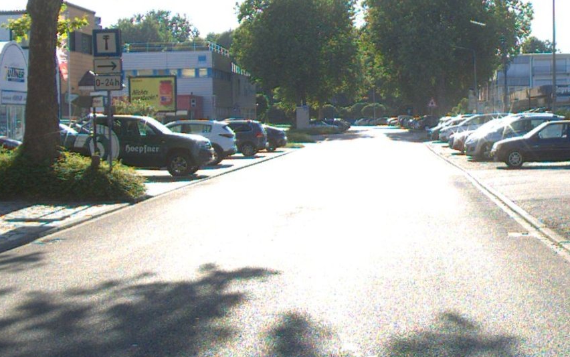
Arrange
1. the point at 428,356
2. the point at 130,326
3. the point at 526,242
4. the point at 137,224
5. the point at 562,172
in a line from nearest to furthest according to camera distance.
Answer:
the point at 428,356 < the point at 130,326 < the point at 526,242 < the point at 137,224 < the point at 562,172

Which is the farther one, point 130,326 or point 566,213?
point 566,213

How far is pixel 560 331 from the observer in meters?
8.11

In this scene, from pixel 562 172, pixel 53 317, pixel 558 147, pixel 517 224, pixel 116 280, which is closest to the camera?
pixel 53 317

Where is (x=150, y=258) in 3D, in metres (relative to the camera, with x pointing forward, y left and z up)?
(13.65, 1.65, -0.93)

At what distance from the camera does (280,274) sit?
11382 mm

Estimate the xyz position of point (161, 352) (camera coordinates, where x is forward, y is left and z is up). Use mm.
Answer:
(7454, 818, -1108)

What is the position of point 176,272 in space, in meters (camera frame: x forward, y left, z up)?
(11.80, 1.14, -0.95)

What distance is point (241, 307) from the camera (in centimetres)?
923

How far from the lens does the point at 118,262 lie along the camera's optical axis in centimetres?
1330

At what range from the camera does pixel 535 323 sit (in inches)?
335

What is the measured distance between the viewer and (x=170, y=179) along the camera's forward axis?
32.9 m

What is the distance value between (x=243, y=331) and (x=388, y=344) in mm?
1177

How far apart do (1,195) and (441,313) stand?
53.1 feet

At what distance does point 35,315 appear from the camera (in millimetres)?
9528

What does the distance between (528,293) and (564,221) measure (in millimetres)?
7147

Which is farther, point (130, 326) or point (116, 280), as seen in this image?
point (116, 280)

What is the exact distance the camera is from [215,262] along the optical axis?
12774 mm

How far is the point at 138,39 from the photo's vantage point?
23.8 m

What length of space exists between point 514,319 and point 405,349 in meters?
1.56

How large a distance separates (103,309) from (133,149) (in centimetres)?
2453

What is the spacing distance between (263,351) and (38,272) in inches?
233
